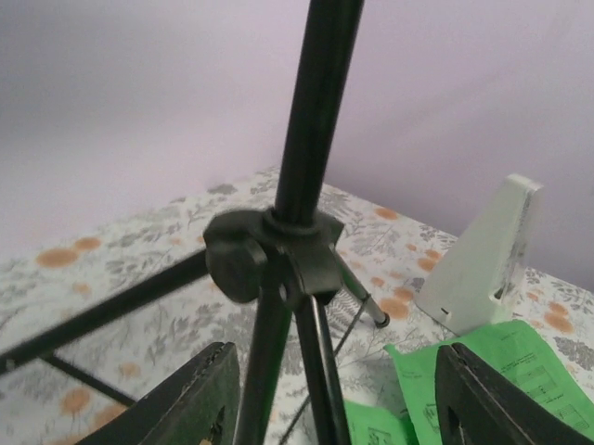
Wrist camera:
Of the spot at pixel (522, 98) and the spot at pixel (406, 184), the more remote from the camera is the spot at pixel (406, 184).
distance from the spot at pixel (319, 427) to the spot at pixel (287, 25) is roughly 727 millimetres
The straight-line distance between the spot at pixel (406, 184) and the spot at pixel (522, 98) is 260 millimetres.
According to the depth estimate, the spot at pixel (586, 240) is 668 millimetres from the camera.
